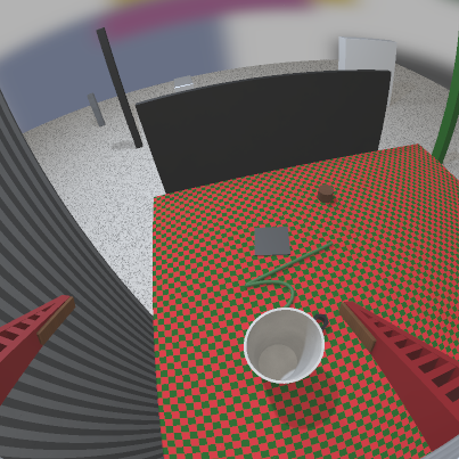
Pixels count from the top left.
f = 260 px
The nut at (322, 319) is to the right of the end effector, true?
yes

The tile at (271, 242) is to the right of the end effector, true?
yes

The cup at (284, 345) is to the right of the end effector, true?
yes

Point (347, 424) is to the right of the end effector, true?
yes

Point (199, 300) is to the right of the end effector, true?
no

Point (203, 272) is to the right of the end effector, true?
no

